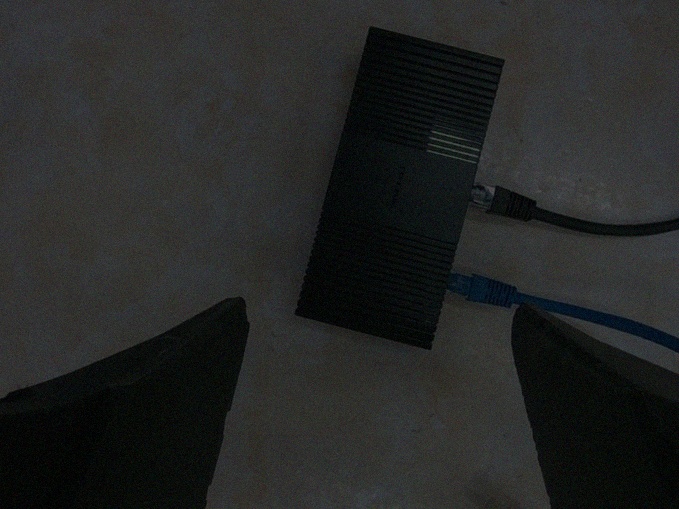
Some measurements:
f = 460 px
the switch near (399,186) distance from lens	21 centimetres.
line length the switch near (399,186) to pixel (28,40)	22 centimetres.
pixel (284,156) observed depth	24 centimetres.
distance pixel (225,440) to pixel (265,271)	9 centimetres.
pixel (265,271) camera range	24 centimetres.
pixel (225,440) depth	24 centimetres.
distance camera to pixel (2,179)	26 centimetres.
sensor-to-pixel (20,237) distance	25 centimetres.
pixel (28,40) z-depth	26 centimetres.
